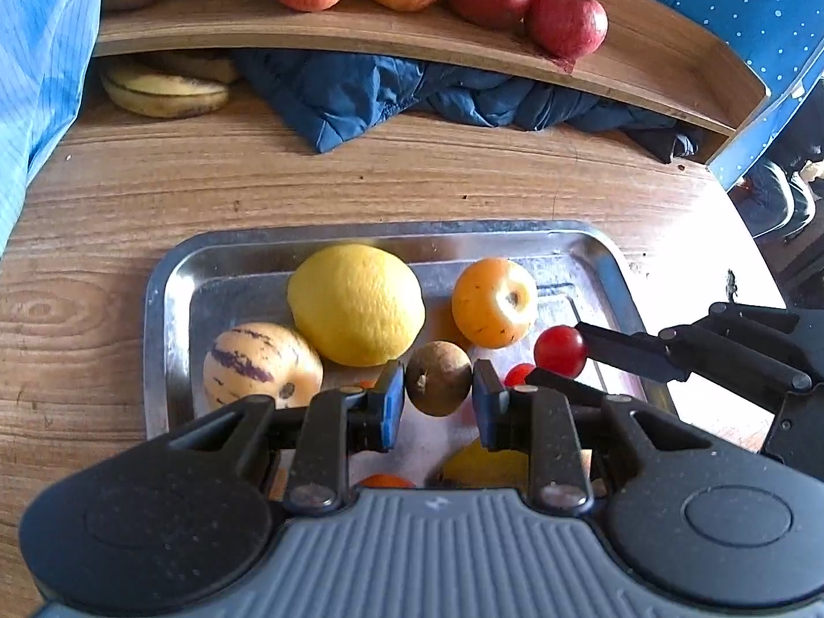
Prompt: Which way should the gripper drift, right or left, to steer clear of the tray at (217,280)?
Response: Right

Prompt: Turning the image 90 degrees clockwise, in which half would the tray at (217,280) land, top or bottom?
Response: Top

